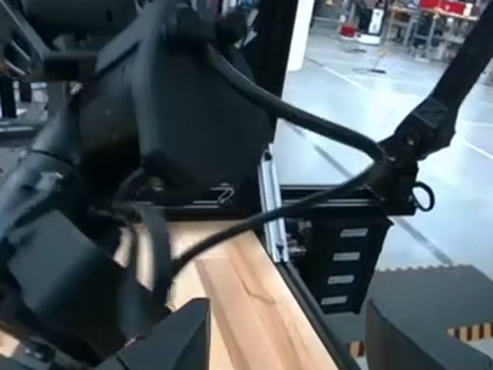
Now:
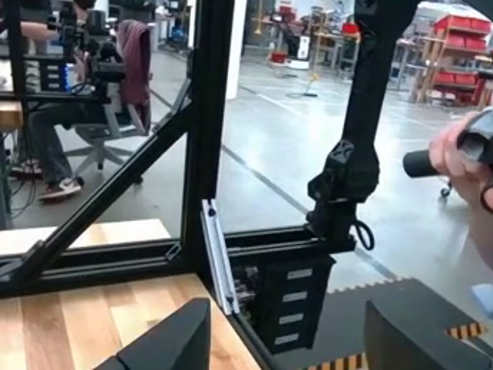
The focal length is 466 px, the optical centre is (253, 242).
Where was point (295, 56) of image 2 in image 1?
[366, 30]
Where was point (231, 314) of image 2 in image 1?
[280, 262]
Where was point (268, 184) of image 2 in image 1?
[327, 158]
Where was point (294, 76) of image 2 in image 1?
[363, 51]
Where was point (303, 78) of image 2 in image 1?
[372, 53]
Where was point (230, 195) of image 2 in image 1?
[286, 166]
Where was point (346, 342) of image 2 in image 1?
hidden
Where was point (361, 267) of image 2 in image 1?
[416, 249]
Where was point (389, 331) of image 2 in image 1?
on the gripper
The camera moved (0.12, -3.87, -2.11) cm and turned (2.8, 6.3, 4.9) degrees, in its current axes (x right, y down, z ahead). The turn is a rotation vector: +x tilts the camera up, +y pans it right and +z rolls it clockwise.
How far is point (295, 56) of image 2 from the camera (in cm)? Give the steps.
Same point in image 1: (366, 30)
Lens distortion: small
Without the rotation = (366, 30) rotated by (-2.8, -6.3, -4.9) degrees = (295, 54)
Parallax in y = 54 − 56 = -2 px, too small to triangulate
Depth ≈ 621.5 cm
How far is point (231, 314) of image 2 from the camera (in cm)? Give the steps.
Same point in image 1: (280, 262)
Lens distortion: small
Without the rotation = (280, 262) rotated by (-2.8, -6.3, -4.9) degrees = (231, 285)
Parallax in y = 285 − 314 = -29 px
Pixels from centre = 285 − 242 = 43 px
Depth = (focal length × move down − pixels from centre × move ahead) ÷ parallax = (466 × (-3.87) − 43 × (-2.11)) ÷ (-29) = (-1803.42 − (-90.73)) ÷ (-29) = -1712.69 ÷ (-29) = 59.1 cm
